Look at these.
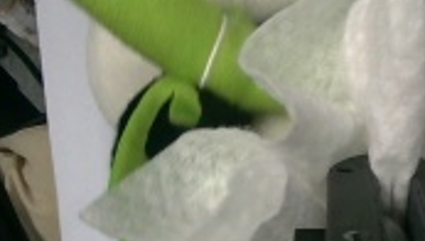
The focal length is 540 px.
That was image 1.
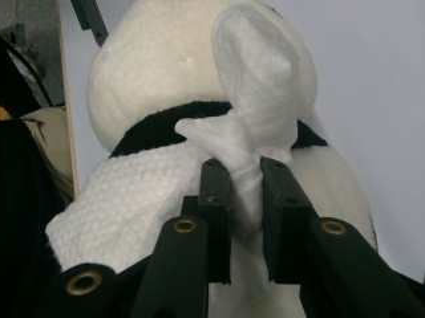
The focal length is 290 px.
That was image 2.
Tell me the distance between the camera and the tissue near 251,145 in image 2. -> It's about 4.5 in away.
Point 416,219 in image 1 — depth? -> Estimated at 3.2 in.
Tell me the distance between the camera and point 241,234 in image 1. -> Roughly 4.3 in.
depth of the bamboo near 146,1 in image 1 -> Somewhere near 4.7 in.
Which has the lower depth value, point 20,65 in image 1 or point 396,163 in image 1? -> Point 396,163 in image 1, by the look of it.
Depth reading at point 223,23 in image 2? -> I'd estimate 4.6 in.
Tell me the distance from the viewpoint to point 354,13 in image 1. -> Somewhere near 4.1 in.
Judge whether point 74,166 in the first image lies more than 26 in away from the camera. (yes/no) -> No
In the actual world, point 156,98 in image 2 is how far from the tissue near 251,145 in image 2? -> My estimate is 2.8 in.
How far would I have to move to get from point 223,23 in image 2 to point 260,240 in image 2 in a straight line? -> I get 3.4 in.
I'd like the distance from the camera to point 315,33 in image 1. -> 4.3 in or so.
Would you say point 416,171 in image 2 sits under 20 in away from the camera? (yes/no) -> Yes
